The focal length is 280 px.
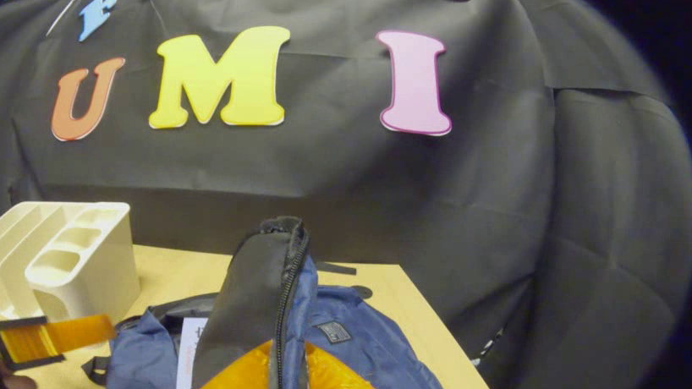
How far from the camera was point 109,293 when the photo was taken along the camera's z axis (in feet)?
0.918

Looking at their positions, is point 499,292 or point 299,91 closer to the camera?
point 299,91

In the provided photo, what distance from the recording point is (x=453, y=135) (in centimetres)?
60.9

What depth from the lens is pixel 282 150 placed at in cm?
60.9

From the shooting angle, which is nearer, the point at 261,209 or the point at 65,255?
the point at 65,255

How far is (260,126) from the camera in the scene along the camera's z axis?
602 millimetres

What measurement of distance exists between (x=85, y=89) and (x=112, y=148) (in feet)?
0.899

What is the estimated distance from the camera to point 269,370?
0.293 feet

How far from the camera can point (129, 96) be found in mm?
554

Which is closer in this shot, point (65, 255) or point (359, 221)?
point (65, 255)

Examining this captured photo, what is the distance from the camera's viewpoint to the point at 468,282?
676 mm

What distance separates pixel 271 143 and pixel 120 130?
1.448 feet

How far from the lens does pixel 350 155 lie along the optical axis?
0.614 meters

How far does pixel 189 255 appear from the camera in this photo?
1.990ft

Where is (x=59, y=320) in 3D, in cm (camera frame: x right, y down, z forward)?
(-39.8, 18.0, 19.0)

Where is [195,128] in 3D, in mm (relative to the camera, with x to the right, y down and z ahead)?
(-348, -201, 594)

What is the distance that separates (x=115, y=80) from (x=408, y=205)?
0.882 m

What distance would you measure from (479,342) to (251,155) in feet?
3.047

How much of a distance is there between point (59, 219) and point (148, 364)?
39.0 centimetres

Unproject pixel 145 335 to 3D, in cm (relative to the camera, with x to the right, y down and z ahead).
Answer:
(-27.4, 21.5, 26.5)

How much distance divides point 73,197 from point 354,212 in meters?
0.832
